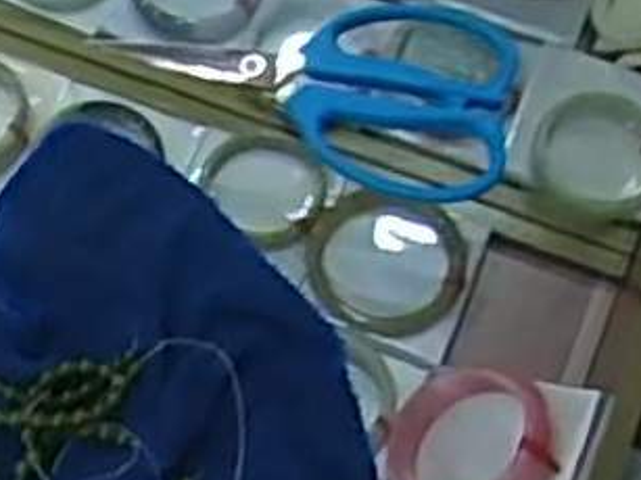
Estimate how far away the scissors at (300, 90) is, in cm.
61.7
